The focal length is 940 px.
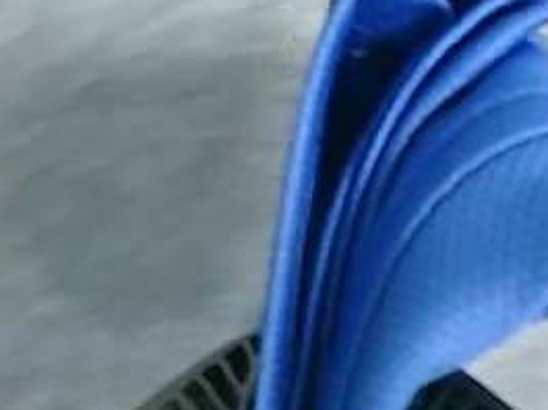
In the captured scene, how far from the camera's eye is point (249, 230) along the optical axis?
1.080 feet

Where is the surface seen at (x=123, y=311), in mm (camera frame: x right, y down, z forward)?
(-50, 36, 330)

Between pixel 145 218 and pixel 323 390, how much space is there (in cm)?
22.5

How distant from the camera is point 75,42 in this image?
0.354 m

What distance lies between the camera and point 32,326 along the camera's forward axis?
334mm

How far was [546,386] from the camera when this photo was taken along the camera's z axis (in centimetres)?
30.3

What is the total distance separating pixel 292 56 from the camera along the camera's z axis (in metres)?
0.341

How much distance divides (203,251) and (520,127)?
223 mm

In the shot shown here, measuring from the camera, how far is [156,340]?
32.6 centimetres

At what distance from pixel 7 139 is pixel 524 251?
274 millimetres

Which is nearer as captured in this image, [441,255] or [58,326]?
[441,255]

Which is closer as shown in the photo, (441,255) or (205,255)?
(441,255)

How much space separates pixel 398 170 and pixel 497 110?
1.5 cm

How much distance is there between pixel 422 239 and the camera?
11.3 cm

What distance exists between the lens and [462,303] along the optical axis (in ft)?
0.352

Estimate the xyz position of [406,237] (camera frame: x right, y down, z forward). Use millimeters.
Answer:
(16, 4, 114)

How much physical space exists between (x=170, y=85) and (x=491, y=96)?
0.236 m

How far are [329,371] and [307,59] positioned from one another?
235mm

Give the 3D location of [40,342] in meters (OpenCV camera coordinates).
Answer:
(-0.077, 0.046, 0.333)

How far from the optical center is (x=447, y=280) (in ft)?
0.357
